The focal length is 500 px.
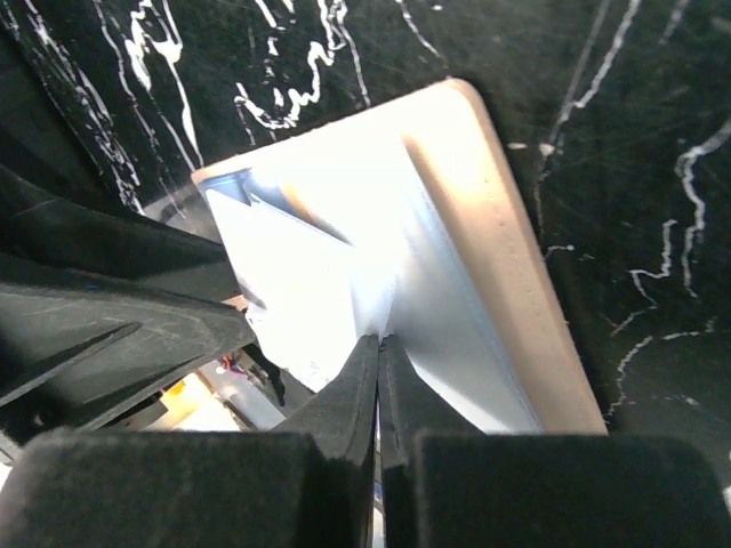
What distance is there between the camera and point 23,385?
0.15 metres

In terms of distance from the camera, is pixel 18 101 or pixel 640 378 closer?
pixel 640 378

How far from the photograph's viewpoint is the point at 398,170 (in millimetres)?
96

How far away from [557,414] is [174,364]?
0.12 meters

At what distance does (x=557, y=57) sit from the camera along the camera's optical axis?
6.6 centimetres

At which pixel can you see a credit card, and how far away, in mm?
[288,274], 157 mm

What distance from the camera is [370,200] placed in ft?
0.36

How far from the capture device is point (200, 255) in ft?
0.63

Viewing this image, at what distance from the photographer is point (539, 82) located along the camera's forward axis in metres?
0.07

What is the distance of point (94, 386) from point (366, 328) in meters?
0.10

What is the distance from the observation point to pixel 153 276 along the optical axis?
19.1 cm

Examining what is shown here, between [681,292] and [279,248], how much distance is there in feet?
0.36

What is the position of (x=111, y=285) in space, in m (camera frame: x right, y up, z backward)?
(-0.079, -0.004, -0.157)

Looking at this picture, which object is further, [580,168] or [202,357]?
[202,357]

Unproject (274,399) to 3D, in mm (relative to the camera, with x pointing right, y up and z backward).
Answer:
(-77, -106, -423)

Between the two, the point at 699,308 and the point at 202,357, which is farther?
the point at 202,357

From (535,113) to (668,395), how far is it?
58 mm

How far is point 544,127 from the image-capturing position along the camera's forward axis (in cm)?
7.4
